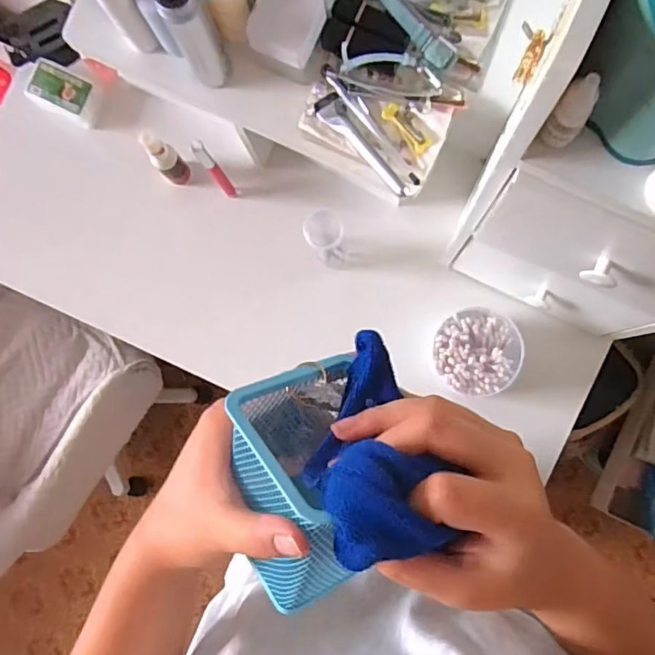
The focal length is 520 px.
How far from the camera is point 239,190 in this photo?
26.89 inches

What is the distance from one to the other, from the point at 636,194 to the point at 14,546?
95.2 centimetres

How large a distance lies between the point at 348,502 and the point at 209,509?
82mm

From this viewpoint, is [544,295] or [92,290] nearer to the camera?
[544,295]

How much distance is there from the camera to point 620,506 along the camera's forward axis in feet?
3.230

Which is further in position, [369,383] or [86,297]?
[86,297]

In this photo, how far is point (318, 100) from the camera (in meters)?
0.556

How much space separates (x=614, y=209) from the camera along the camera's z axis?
0.346m

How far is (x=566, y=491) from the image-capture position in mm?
1393

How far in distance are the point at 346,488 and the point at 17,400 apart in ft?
3.243

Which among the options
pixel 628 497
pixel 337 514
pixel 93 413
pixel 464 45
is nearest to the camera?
pixel 337 514

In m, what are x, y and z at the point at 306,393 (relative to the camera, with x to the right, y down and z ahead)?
(-0.010, 0.034, 0.261)

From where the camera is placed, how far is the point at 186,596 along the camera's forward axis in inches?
11.87

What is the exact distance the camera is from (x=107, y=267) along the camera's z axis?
2.302 feet

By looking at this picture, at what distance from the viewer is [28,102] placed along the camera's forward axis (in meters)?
0.704

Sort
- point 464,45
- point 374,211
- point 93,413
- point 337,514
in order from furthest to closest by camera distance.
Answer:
point 93,413 > point 374,211 > point 464,45 > point 337,514

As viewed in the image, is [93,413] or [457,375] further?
[93,413]

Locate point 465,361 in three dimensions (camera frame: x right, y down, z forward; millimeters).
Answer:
(155, 40, 572)

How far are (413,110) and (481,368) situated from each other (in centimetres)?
27.3

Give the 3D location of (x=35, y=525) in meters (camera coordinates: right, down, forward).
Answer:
(-0.468, 0.323, 0.843)

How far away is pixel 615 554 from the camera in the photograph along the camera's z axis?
1.285m

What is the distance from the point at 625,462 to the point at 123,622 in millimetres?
1007

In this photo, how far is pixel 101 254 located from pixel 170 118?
195mm
